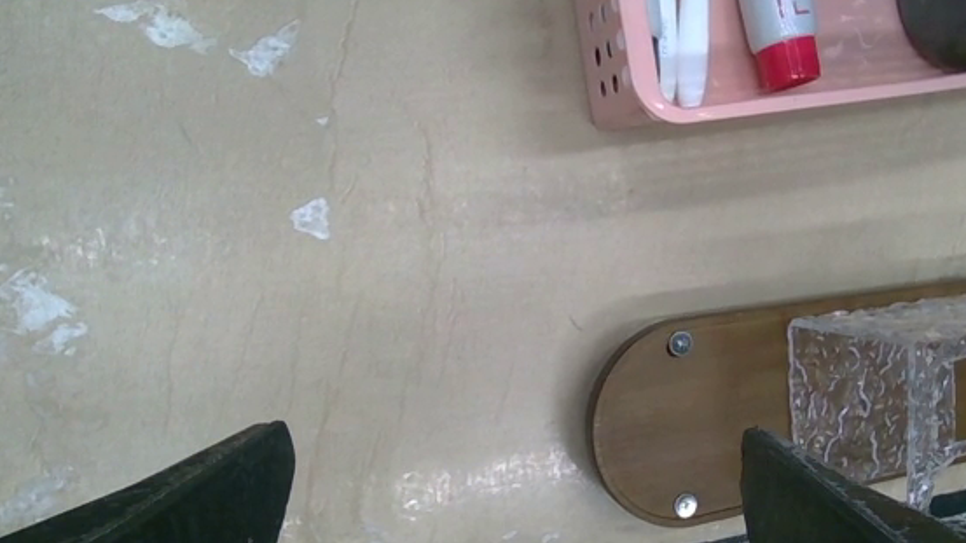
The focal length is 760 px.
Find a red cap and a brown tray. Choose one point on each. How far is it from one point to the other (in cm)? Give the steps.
Red cap: at (790, 58), depth ~ 35.1 cm
Brown tray: at (678, 404), depth ~ 35.6 cm
Offset in the image plane ~ 17.0 cm
Depth offset = 35.6 - 35.1 = 0.5 cm
Straight-line distance = sqrt(offset in the image plane**2 + depth offset**2) = sqrt(17.0**2 + 0.5**2) = 17.0 cm
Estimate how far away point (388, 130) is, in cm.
33.0
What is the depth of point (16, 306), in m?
0.293
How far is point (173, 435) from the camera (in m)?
0.315
